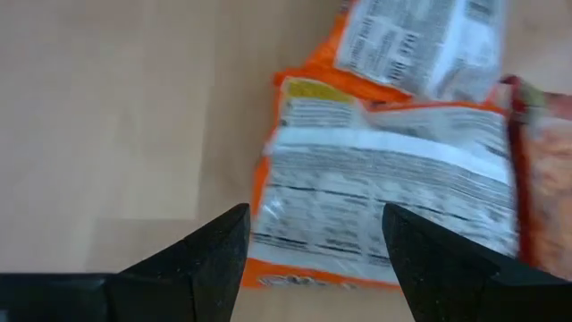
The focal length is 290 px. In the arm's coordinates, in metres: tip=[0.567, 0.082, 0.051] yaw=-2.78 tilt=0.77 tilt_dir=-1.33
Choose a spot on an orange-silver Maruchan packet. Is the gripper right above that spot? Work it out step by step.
Orange-silver Maruchan packet: at (362, 153)
Going straight down, the gripper lands at: (313, 216)
Error right in the picture ≈ 0.020 m
Error up in the picture ≈ 0.025 m
Picture right, in the arm's axes = (cos(yaw), sin(yaw)) = (cos(-2.78), sin(-2.78)) = (-0.935, -0.354)
Picture up, in the arm's axes = (-sin(yaw), cos(yaw)) = (0.354, -0.935)
Move = error right · picture right + error up · picture up = 0.020 · (-0.935, -0.354) + 0.025 · (0.354, -0.935) = (-0.010, -0.030) m
Target = tip + move = (0.567, 0.082) + (-0.010, -0.030) = (0.557, 0.052) m
Distance to move = √((-0.010)² + (-0.030)²) = 0.032 m
Lined up (within 0.02 m)? 0.032 ≥ 0.02, so no
